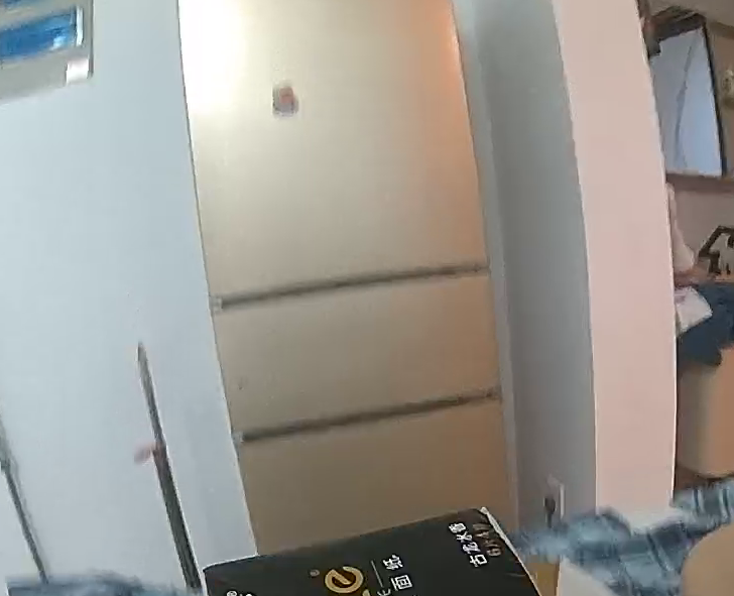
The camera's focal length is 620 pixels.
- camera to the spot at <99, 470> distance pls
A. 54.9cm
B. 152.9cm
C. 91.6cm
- B
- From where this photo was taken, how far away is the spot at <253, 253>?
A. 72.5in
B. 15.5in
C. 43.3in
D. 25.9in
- C
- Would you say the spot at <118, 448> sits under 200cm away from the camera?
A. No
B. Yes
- B
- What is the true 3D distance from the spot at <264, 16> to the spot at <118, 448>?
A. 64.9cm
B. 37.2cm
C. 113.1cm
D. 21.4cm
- C
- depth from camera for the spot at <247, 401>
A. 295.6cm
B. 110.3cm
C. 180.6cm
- B
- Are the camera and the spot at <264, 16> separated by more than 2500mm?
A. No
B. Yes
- A
